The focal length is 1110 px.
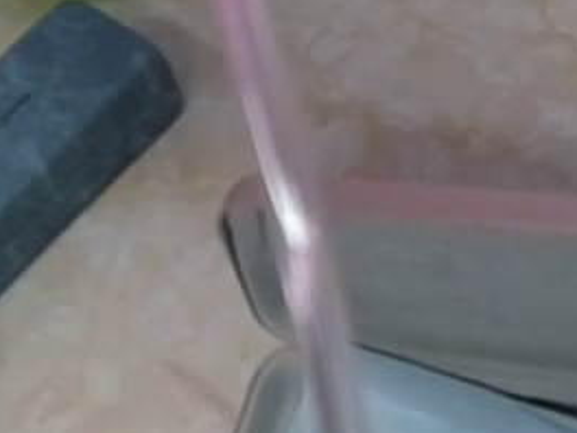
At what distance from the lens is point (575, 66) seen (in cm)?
41.4

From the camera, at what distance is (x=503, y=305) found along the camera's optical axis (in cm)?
31.4

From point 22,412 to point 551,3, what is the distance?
25.7 centimetres

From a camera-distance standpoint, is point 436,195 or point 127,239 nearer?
point 436,195

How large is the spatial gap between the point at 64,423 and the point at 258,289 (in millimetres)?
97

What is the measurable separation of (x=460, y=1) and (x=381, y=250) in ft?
0.568

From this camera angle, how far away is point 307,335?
34.9cm

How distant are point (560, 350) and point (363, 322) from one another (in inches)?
2.42

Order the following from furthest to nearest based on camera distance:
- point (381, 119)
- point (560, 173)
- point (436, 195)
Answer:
point (381, 119) > point (560, 173) > point (436, 195)

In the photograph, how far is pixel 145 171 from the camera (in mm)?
444

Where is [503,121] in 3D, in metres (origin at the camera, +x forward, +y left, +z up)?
(0.409, -0.080, 0.036)

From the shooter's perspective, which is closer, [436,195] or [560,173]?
[436,195]

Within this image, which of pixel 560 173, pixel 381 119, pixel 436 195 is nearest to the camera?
pixel 436 195

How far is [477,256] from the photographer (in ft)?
0.985

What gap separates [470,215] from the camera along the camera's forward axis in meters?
0.292

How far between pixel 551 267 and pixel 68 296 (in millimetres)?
201

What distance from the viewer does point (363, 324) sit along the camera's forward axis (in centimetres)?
34.5

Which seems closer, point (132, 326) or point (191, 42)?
point (132, 326)

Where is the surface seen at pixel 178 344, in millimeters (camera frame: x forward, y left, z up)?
(396, 39, -45)

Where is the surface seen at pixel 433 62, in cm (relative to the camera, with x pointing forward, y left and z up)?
(43.4, -5.7, 6.1)

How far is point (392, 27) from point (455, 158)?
2.89 inches

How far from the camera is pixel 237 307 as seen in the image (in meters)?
0.397

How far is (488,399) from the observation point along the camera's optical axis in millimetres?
334
